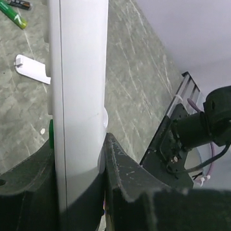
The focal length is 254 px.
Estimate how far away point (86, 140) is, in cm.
8.6
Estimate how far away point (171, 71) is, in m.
0.654
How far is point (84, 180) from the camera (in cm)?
9.3
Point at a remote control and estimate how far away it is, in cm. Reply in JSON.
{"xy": [78, 80], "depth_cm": 7.7}
